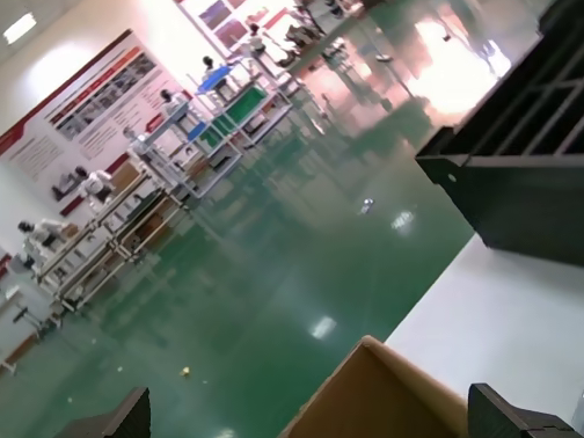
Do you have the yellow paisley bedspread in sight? No
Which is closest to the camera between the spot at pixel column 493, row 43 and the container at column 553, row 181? The container at column 553, row 181
